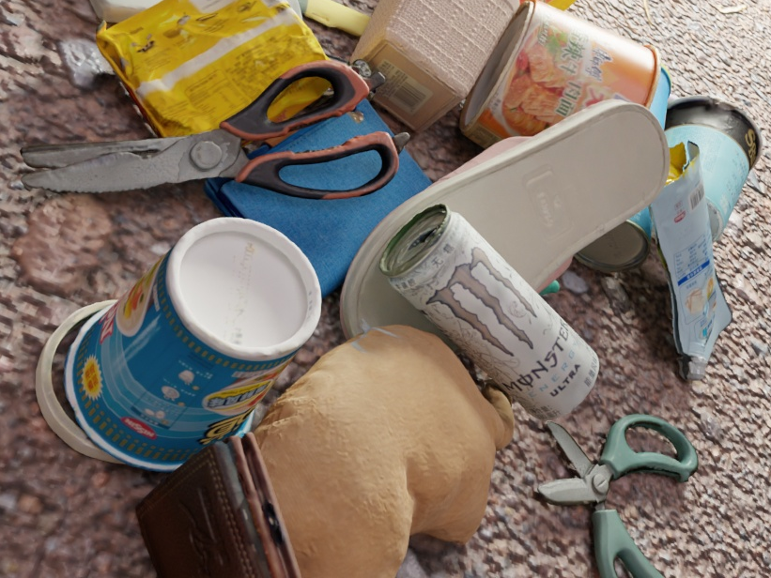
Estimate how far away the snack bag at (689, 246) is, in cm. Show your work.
Opposite edges: (671, 151), (709, 358)
True size across the view ≈ 17.6 cm
Apparent size = √((709 - 671)² + (358 - 151)²) = 210 px
Focal length ≈ 860 px
Depth = focal length × true size / apparent size = 860 × 17.6 / 210 = 72.1 cm
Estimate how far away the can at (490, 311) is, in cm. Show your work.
Opposite edges: (401, 227), (578, 405)
True size across the view ≈ 15.3 cm
Apparent size = √((578 - 401)² + (405 - 227)²) = 251 px
Depth = focal length × true size / apparent size = 860 × 15.3 / 251 = 52.4 cm
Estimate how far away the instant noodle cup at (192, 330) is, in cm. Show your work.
Opposite edges: (91, 441), (304, 253)
True size across the view ≈ 13.5 cm
Apparent size = √((304 - 91)² + (441 - 253)²) = 284 px
Depth = focal length × true size / apparent size = 860 × 13.5 / 284 = 40.9 cm
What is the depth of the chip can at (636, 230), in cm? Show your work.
Opposite edges: (669, 73), (583, 265)
True size across the view ≈ 18.7 cm
Apparent size = √((669 - 583)² + (265 - 73)²) = 210 px
Depth = focal length × true size / apparent size = 860 × 18.7 / 210 = 76.6 cm
